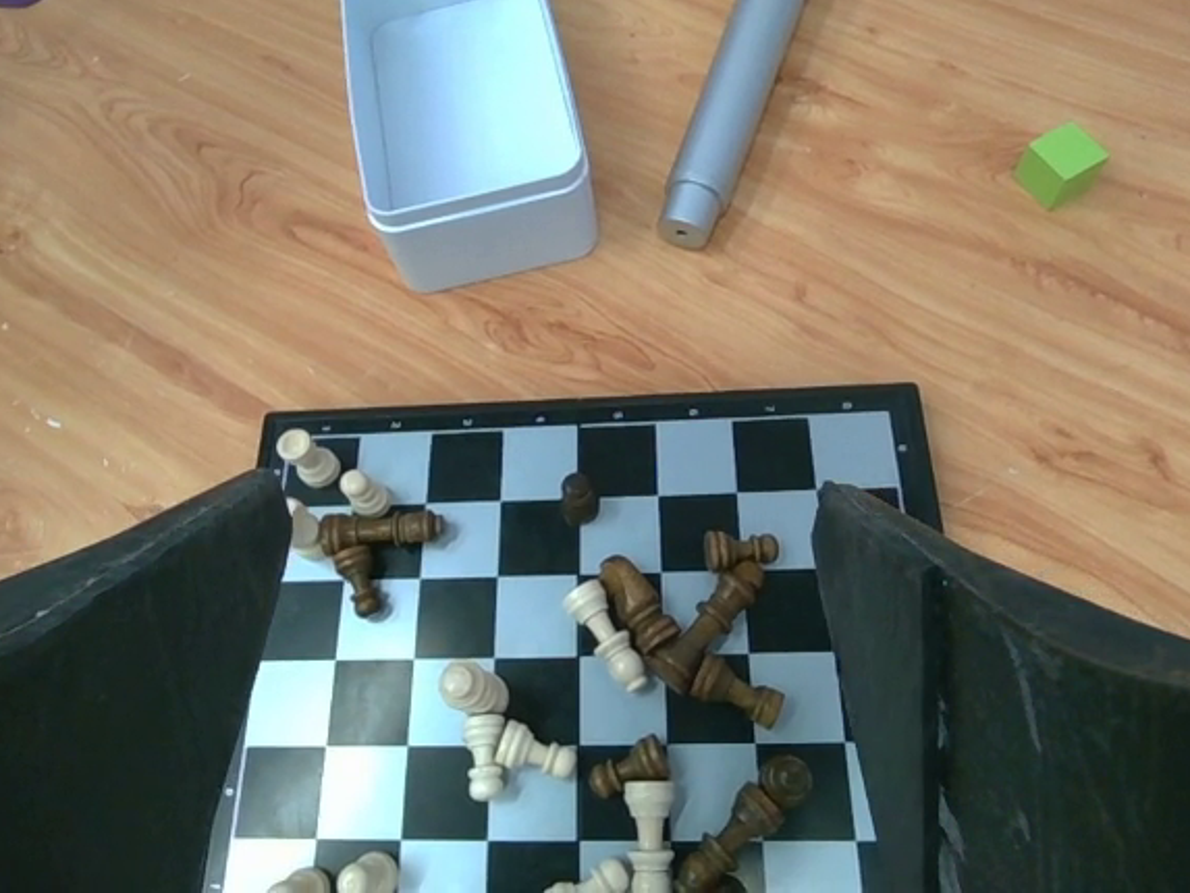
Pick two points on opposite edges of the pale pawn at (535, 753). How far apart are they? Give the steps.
Actual span: about 2.7 cm
Opposite edges: (501, 741), (573, 767)
Apparent span = sqrt((573 - 501)^2 + (767 - 741)^2) = 77 px
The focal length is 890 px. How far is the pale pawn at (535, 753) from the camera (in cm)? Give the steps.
Distance = focal length * actual span / apparent span = 890 * 2.7 / 77 = 31.2 cm
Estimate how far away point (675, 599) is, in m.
0.34
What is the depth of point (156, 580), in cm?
10.3
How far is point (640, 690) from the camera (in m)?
0.33
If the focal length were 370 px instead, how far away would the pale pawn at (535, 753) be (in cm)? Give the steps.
Distance = focal length * actual span / apparent span = 370 * 2.7 / 77 = 13.0 cm
